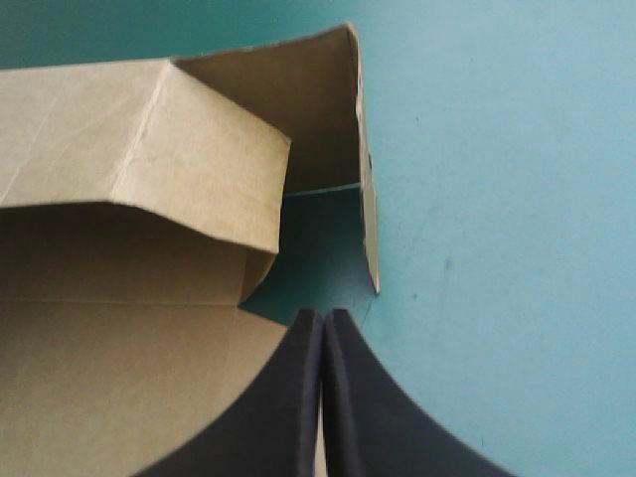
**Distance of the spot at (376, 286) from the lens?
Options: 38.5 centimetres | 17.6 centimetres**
38.5 centimetres

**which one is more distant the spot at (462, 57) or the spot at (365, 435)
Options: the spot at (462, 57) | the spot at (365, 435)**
the spot at (462, 57)

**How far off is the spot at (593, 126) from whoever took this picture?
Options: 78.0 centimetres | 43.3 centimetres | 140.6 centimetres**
43.3 centimetres

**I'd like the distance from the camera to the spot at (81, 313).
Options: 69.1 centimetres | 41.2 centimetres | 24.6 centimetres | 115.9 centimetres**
41.2 centimetres

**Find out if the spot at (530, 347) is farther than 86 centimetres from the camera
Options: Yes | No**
No

